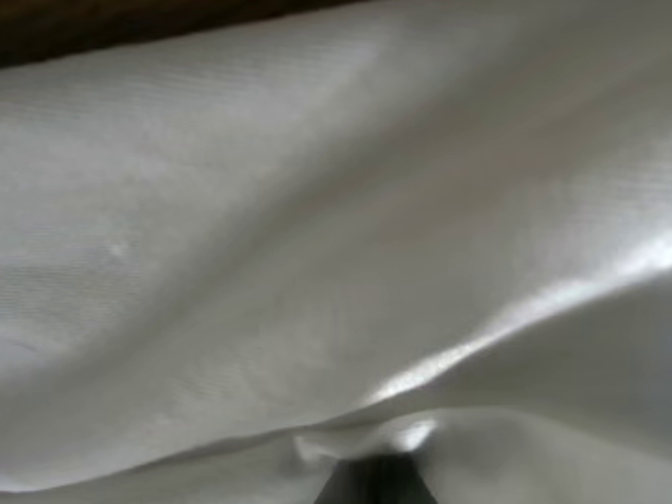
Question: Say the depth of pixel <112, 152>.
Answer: Close to 8 cm.

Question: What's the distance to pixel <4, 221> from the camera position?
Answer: It's roughly 9 cm from the lens.

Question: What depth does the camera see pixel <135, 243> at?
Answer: That's 9 cm.

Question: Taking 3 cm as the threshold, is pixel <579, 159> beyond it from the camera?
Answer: yes

